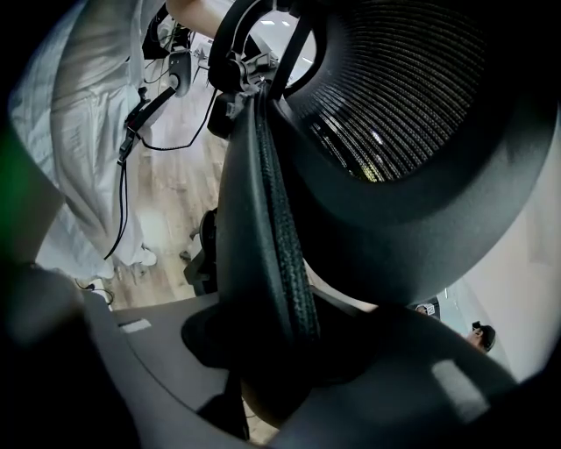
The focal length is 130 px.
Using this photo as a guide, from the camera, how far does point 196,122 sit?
1349mm

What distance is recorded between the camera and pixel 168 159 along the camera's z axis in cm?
96.6

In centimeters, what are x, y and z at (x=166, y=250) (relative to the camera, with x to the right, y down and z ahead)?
(-80.8, 18.9, 74.0)

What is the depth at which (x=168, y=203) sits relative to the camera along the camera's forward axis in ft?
2.833

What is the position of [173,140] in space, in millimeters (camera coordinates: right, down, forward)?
(-1168, -894, 1055)

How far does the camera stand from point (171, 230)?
81.5 cm

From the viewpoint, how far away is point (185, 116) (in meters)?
1.253

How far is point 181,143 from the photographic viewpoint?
1104 millimetres

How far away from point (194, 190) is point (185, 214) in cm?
25.3

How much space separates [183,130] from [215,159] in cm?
58.3

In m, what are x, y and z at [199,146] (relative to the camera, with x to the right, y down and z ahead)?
(-0.952, -0.882, 1.258)

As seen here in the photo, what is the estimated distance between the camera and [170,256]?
2.450 ft

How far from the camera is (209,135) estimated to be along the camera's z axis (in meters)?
1.412

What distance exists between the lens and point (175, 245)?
799mm
